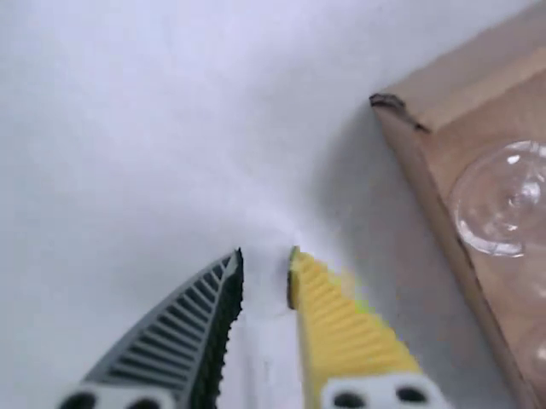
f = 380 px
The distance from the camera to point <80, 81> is 145 mm.
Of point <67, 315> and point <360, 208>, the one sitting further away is point <67, 315>.
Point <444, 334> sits 157 mm from the camera.
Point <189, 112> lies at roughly 144 mm from the camera.
